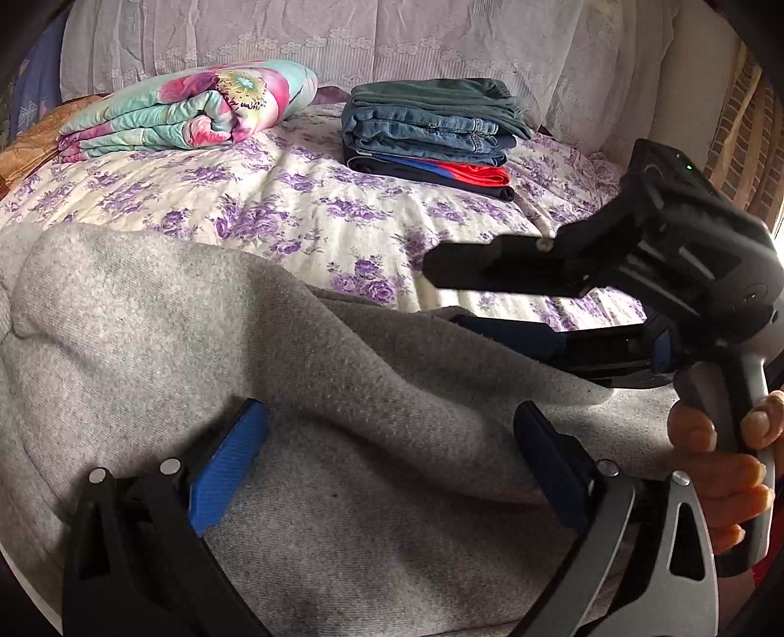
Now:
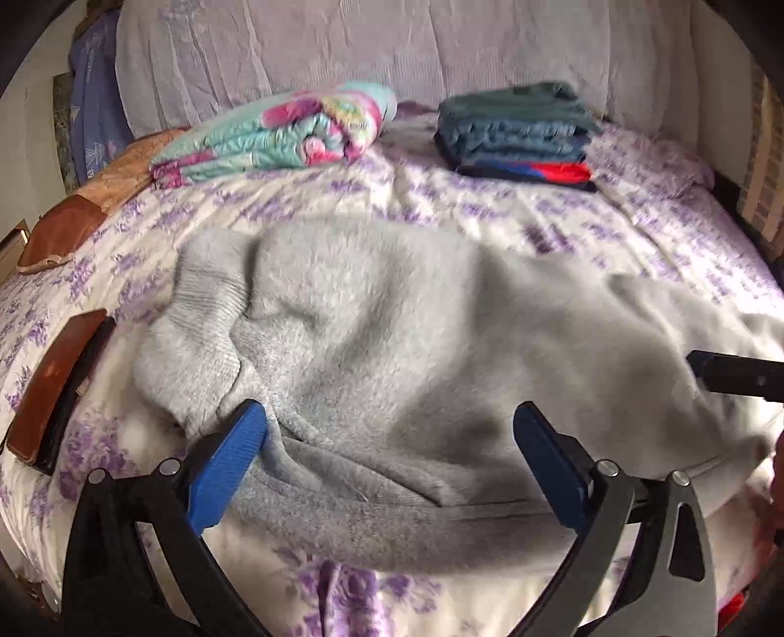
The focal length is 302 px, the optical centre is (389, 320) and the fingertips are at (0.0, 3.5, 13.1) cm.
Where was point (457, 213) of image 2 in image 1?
[322, 211]
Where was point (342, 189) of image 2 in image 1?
[203, 176]
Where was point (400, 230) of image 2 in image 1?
[153, 245]
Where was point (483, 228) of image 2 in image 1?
[348, 230]
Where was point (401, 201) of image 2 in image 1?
[264, 192]
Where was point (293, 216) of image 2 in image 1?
[138, 208]
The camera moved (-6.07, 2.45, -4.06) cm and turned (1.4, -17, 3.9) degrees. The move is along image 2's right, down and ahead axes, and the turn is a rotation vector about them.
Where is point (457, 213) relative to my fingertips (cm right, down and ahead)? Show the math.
Same point in image 1: (322, 211)
Lens distortion: too large to triangulate
Estimated depth ≈ 29.6 cm
Right of the camera ≈ 7.1 cm
Down from the camera ≈ -11.2 cm
Offset = (right, down, depth) - fingertips = (7.1, -11.2, 29.6) - (0.0, 3.5, 13.1) = (7.1, -14.7, 16.5) cm
Between the fingers? no
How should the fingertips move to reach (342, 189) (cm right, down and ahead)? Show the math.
Same point in image 1: (203, 176)
Lens distortion: too large to triangulate
Estimated depth ≈ 30.9 cm
Right of the camera ≈ -5.3 cm
Down from the camera ≈ -14.6 cm
Offset = (right, down, depth) - fingertips = (-5.3, -14.6, 30.9) - (0.0, 3.5, 13.1) = (-5.3, -18.1, 17.8) cm
Between the fingers? no
